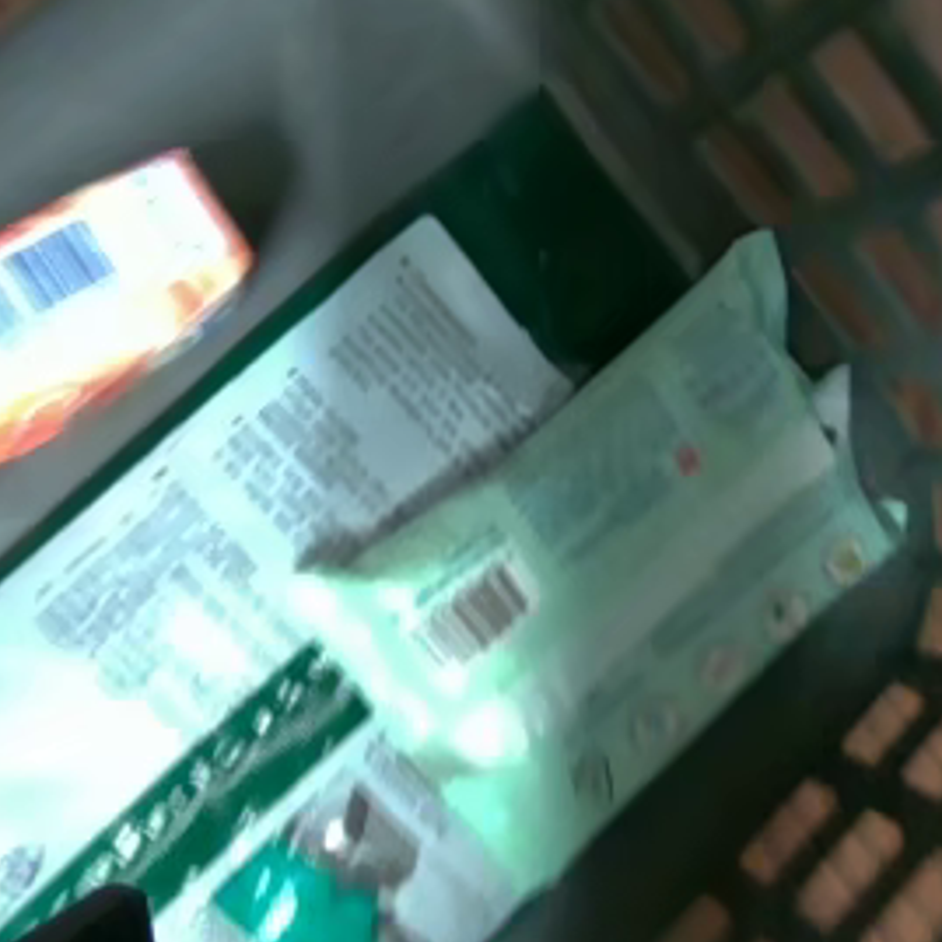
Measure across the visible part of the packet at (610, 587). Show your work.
True span: about 11.5 cm
Edge pixels: (402, 744), (822, 429)
Span in pixels = sqrt((822 - 402)^2 + (744 - 429)^2) = 525 px
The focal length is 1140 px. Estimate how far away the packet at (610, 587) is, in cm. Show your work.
Depth = focal length * true span / span in pixels = 1140 * 11.5 / 525 = 25.0 cm
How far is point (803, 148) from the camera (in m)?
0.229
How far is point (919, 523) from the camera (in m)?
0.276
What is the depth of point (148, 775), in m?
0.229
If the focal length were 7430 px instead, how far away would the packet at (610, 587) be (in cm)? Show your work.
Depth = focal length * true span / span in pixels = 7430 * 11.5 / 525 = 162.8 cm
